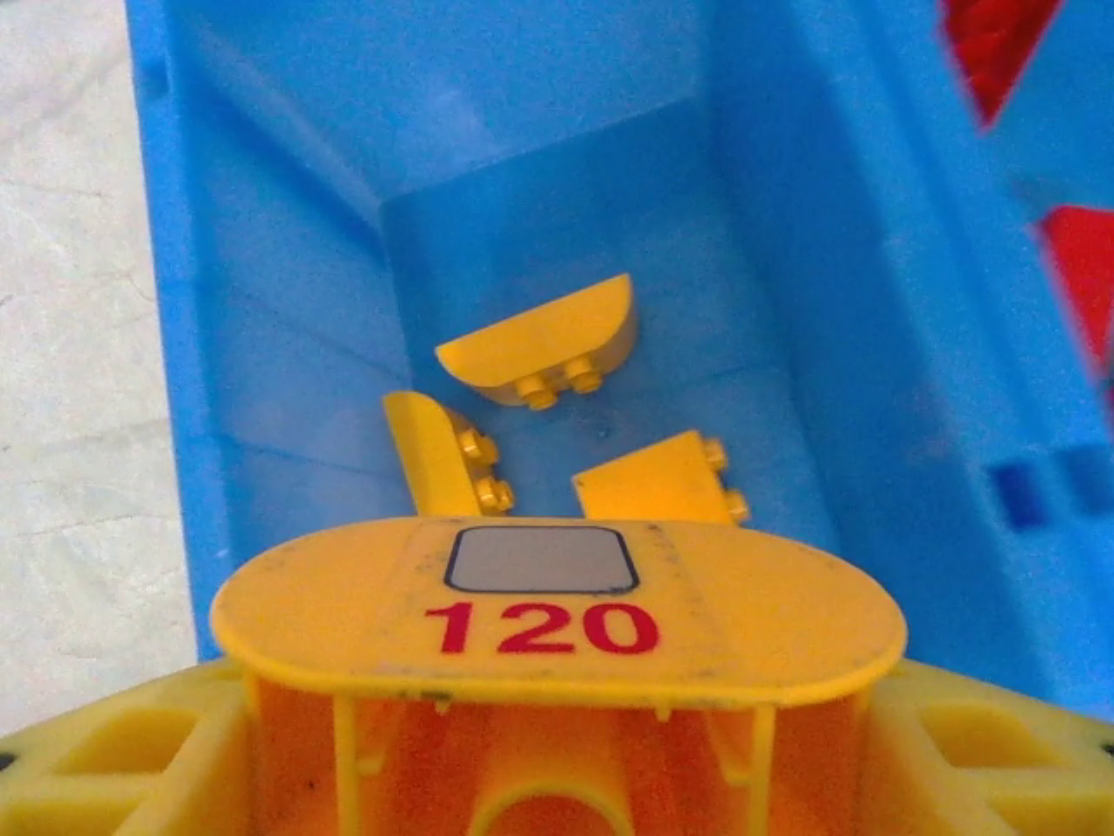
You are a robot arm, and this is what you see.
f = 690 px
Rotating the image by a half turn, which half holds the blue bin at (380,178), right or left?
right
Which side should I shove the blue bin at (380,178) from, left or right, so it slides out of the frame across the closer side edge?
right
